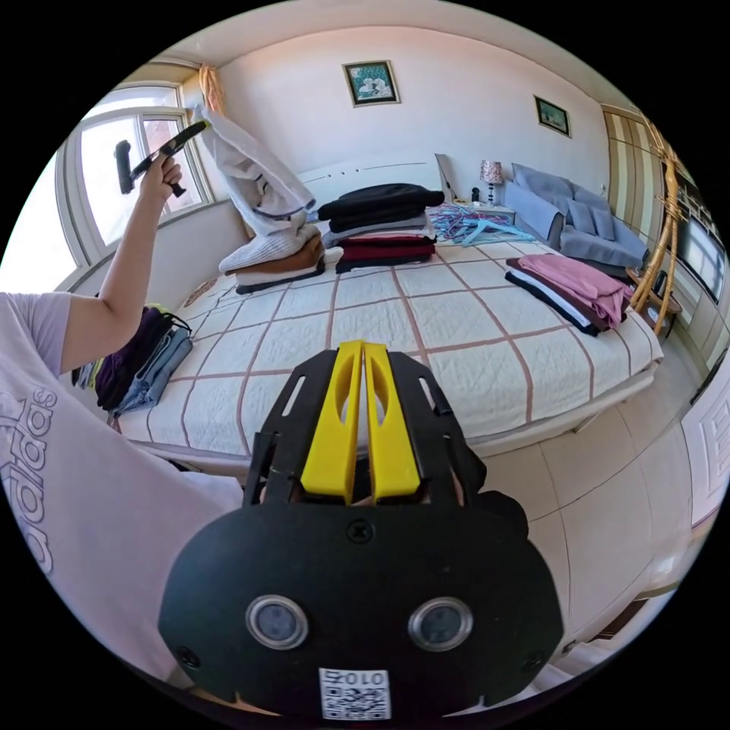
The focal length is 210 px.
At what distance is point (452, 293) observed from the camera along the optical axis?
0.49 meters

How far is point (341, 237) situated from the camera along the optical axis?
59.0 cm

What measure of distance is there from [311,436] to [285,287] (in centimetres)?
74.1

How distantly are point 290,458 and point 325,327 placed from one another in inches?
17.03

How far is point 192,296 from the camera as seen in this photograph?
3.267 ft

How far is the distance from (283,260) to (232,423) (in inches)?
22.21

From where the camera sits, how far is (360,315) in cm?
47.6

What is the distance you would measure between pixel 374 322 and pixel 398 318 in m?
0.05

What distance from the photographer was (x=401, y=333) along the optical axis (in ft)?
1.37

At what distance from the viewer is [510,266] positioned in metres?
0.48

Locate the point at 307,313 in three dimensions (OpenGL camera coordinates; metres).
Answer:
(-0.148, 0.153, -0.534)

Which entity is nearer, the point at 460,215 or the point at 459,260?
the point at 459,260

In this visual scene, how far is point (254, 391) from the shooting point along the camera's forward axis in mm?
400

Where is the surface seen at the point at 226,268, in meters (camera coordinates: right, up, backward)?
(-0.511, 0.384, -0.646)

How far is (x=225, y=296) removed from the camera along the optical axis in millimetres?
800

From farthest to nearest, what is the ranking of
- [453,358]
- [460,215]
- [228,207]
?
[228,207] > [460,215] > [453,358]

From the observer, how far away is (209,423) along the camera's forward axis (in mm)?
389

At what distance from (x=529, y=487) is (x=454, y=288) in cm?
79.7

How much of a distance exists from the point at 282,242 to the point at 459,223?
2.624ft

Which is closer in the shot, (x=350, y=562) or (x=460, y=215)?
(x=350, y=562)

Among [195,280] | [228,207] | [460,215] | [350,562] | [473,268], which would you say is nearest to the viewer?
[350,562]

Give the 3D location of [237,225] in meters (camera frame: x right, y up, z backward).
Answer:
(-1.166, 1.346, -1.489)

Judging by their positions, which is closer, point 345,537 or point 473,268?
point 345,537
